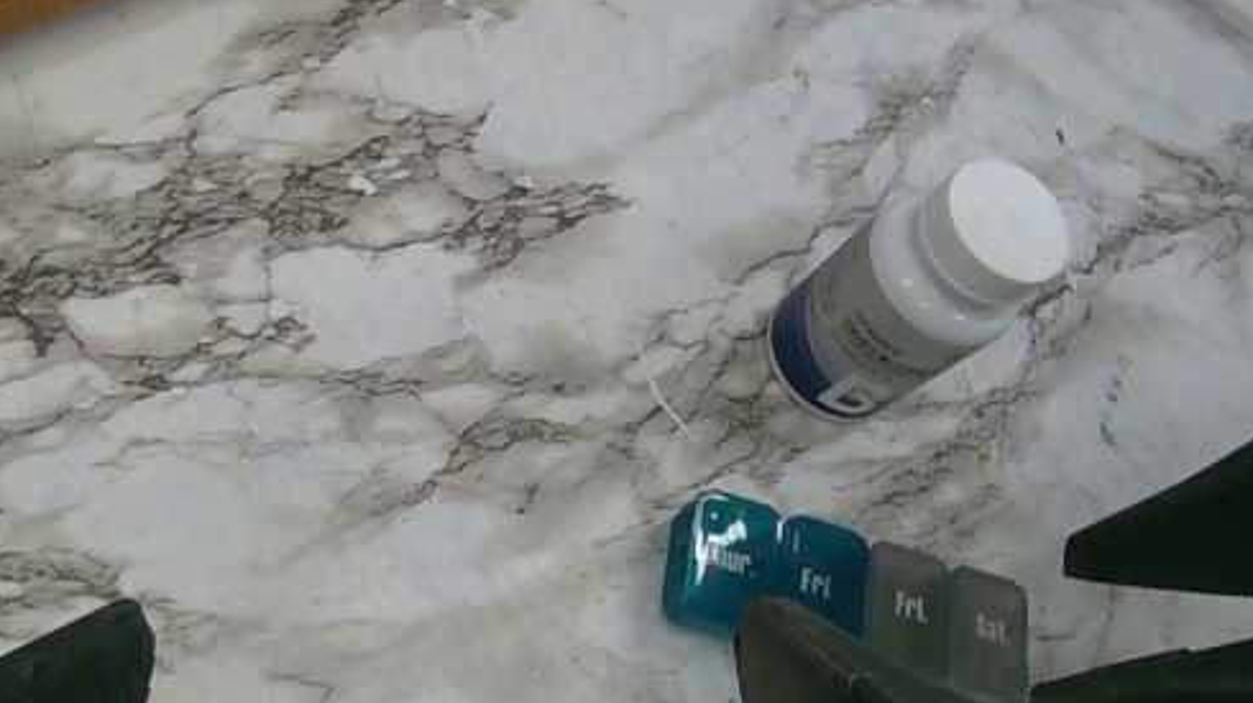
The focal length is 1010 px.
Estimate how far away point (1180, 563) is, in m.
0.281
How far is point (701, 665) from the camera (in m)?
0.298
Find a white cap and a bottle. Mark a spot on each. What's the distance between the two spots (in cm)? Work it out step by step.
White cap: pixel (990, 226), depth ≈ 26.3 cm
Bottle: pixel (934, 277), depth ≈ 27.1 cm
Difference across the image ≈ 1.6 cm
Depth difference = 27.1 − 26.3 = 0.8 cm
Straight-line distance = √(difference across the image² + depth difference²) = √(1.6² + 0.8²) = 1.8 cm
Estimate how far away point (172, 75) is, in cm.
31.1
